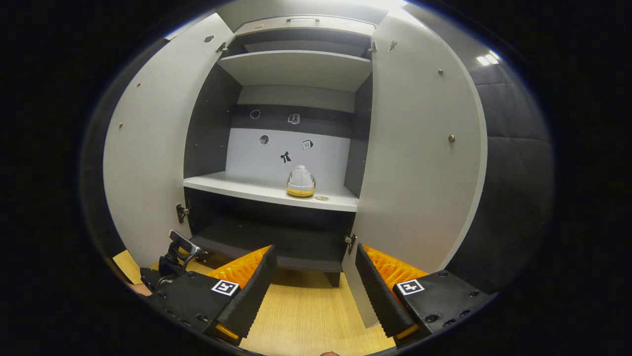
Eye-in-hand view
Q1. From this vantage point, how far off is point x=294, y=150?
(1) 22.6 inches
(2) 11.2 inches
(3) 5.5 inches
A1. 1

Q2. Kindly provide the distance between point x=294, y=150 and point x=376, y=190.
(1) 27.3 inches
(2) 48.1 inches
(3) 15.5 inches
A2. 3

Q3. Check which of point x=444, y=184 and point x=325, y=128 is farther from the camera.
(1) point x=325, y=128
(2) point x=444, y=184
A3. 1

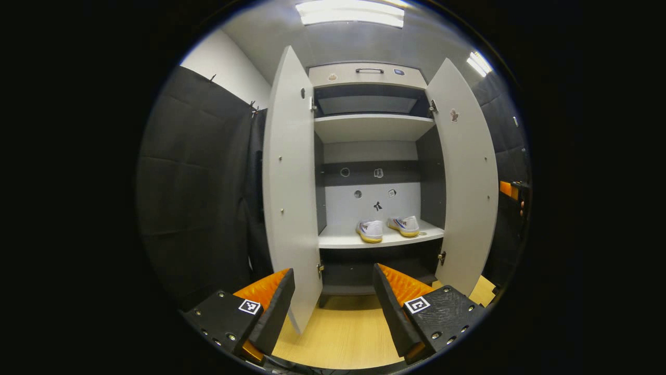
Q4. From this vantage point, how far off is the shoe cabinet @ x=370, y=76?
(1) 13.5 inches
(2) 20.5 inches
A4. 2

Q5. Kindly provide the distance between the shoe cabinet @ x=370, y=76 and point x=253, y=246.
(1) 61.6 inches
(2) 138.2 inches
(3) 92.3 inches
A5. 1

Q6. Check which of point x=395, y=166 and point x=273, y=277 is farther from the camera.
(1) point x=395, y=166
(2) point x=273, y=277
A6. 1

